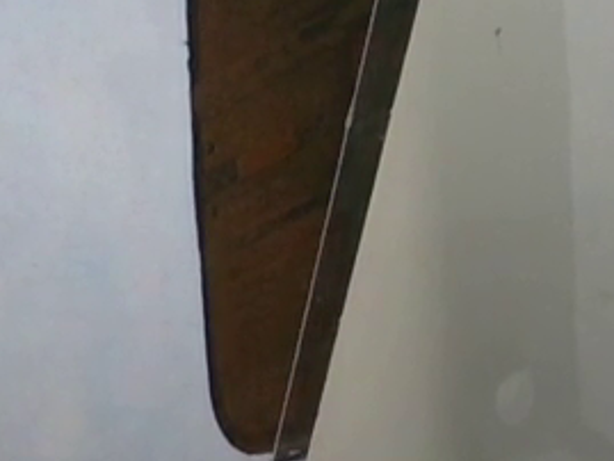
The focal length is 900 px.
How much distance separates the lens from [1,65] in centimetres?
8.4

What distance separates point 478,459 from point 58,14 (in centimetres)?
6.4

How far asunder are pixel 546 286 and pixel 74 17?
0.055 m

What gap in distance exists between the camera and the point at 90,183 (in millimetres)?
86

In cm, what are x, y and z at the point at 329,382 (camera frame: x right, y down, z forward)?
(0.2, 1.6, 9.3)

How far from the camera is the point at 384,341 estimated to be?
0.094 metres

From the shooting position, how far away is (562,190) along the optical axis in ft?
0.315

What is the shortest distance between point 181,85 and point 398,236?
1.04 inches

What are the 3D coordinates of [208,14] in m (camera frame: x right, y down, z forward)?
(-0.009, -0.020, 0.086)

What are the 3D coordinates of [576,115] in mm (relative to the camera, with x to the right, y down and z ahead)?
(27, -12, 95)

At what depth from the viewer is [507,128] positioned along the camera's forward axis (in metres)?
0.094

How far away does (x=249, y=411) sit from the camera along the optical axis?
9.2 cm

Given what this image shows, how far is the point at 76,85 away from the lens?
0.085m

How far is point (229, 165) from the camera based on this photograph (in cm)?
8.8

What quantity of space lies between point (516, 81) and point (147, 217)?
39 millimetres

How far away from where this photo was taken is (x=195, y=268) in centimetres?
8.9
